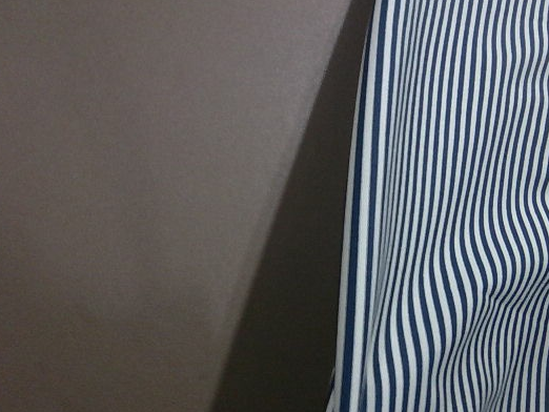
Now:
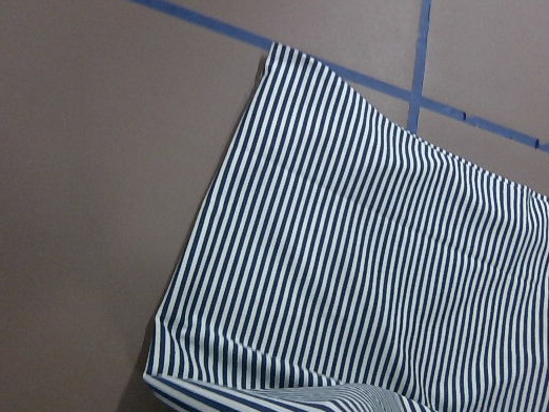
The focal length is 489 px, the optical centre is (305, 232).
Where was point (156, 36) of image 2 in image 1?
out of view
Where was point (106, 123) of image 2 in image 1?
out of view
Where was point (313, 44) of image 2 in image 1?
out of view
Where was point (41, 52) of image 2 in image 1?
out of view
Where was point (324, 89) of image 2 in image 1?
out of view
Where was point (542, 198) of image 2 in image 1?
out of view
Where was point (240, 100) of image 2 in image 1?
out of view
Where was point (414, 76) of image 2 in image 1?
out of view
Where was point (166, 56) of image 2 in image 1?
out of view
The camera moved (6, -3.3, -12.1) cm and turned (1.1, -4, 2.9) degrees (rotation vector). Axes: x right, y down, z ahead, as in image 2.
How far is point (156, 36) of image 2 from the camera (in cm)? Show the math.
In image 1: out of view, so can't triangulate
Estimated depth ≈ 34.7 cm
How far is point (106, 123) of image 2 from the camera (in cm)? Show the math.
In image 1: out of view, so can't triangulate
Estimated depth ≈ 32.4 cm
